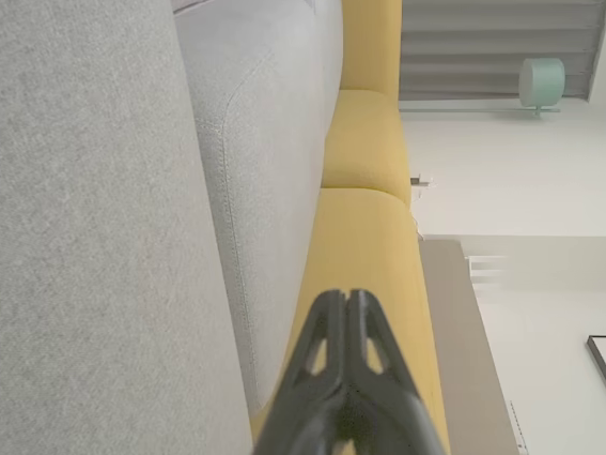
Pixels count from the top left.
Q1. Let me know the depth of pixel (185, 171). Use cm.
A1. Approximately 37.8 centimetres.

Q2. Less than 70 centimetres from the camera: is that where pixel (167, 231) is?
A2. Yes.

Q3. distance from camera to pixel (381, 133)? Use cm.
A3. Approximately 225.7 centimetres.

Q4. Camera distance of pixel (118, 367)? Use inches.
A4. Approximately 10.2 inches.

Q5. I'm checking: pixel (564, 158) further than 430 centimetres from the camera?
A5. No.

